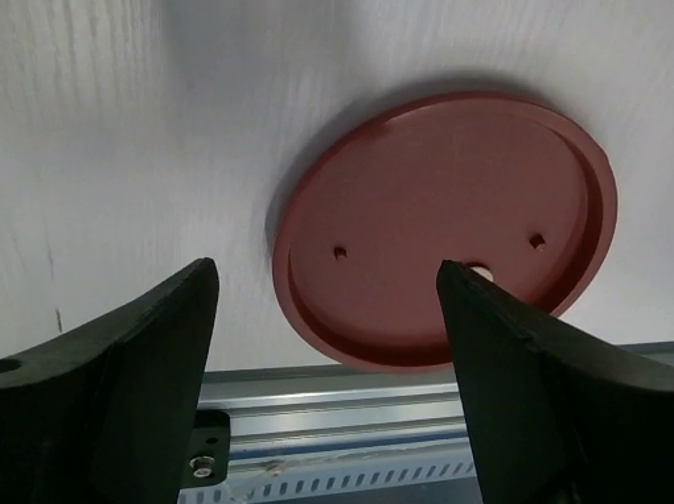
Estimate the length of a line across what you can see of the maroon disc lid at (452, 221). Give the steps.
True span ≈ 14.1 cm
Endpoints: (279, 301), (603, 153)
Span in the image = √((603 - 279)² + (301 - 153)²) = 356 px
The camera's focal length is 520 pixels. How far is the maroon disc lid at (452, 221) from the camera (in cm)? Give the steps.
Distance from the camera = focal length × true span / span in the image = 520 × 14.1 / 356 = 20.6 cm
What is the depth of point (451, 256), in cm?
22.5
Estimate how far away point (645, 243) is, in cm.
25.8
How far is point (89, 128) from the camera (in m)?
0.165
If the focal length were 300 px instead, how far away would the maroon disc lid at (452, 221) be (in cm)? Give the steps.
Distance from the camera = focal length × true span / span in the image = 300 × 14.1 / 356 = 11.9 cm
